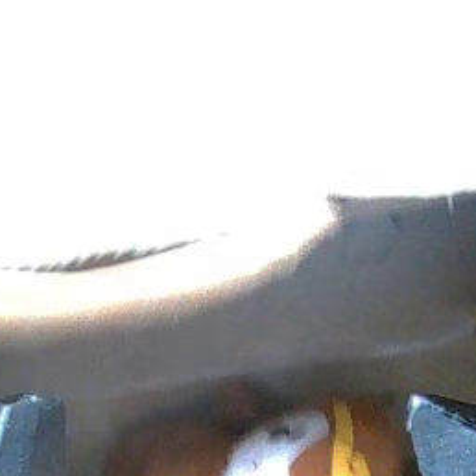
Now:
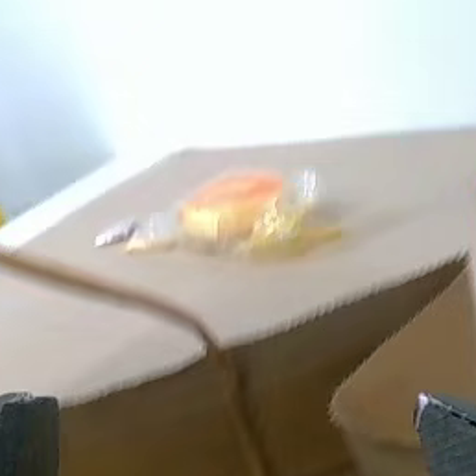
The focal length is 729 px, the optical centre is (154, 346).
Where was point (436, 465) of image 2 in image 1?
on the gripper
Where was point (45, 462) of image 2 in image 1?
on the gripper
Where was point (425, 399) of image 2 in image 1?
on the gripper
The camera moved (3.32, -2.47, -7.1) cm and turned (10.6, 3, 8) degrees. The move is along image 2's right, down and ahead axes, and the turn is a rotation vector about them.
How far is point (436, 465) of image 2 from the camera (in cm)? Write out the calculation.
Same point in image 1: it moves with the camera, so can't triangulate
Depth by eye ≈ 9.7 cm
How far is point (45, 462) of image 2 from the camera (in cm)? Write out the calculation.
Same point in image 1: it moves with the camera, so can't triangulate
Depth by eye ≈ 8.7 cm
